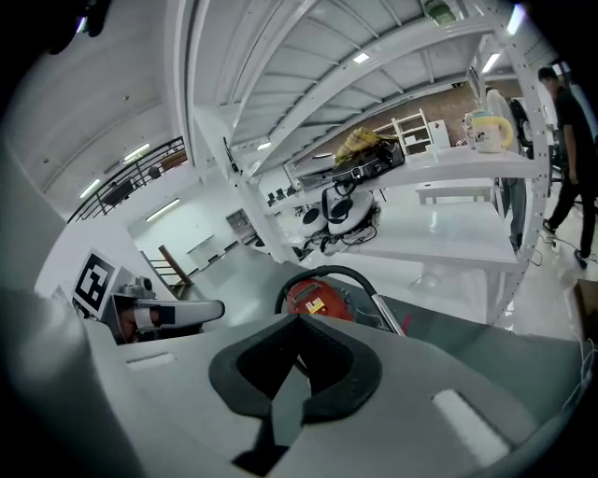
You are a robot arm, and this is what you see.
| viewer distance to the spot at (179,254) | 3.55 m. |
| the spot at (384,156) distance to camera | 0.49 m. |
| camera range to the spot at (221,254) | 4.40 m. |
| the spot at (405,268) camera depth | 1.04 m. |
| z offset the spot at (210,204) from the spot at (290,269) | 2.35 m. |
